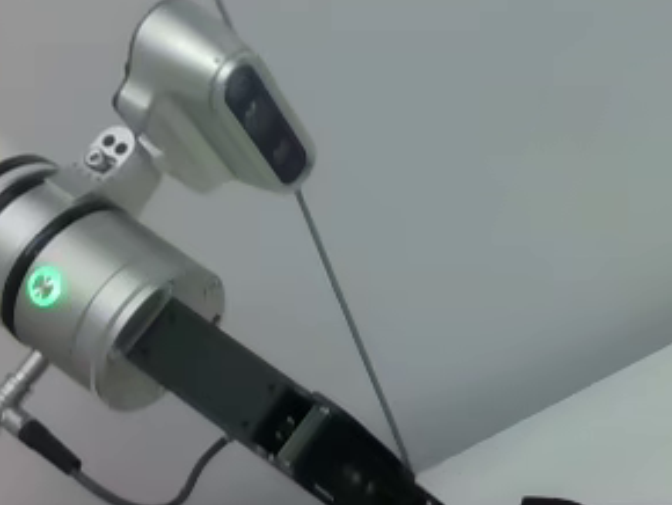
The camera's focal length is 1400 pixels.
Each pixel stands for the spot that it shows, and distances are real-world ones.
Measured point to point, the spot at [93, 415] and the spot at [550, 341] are 28.1 cm apart.
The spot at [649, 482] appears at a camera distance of 68.5 cm.
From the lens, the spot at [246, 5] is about 80.8 cm away.
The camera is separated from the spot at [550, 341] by 88.8 cm.
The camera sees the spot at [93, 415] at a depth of 83.3 cm.
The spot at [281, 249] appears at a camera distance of 84.1 cm.
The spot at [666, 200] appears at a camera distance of 88.9 cm.
